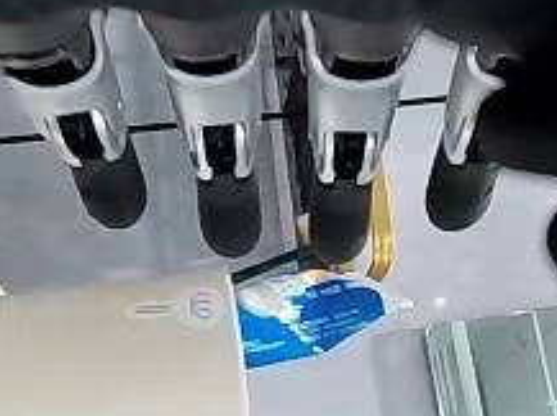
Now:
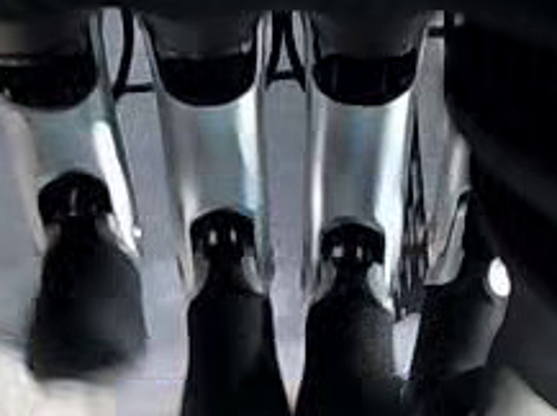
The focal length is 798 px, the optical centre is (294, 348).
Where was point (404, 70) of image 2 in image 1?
on the gripper
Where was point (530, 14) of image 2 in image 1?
on the gripper
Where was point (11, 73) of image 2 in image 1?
on the gripper
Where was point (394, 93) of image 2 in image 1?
on the gripper
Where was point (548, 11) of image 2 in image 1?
on the gripper
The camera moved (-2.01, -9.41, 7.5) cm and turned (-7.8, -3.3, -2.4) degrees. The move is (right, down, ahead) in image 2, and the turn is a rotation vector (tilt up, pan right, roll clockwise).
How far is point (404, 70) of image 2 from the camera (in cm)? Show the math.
In image 1: it moves with the camera, so can't triangulate
Depth by eye ~ 11.3 cm
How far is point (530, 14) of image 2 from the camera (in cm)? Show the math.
In image 1: it moves with the camera, so can't triangulate
Depth by eye ~ 4.9 cm
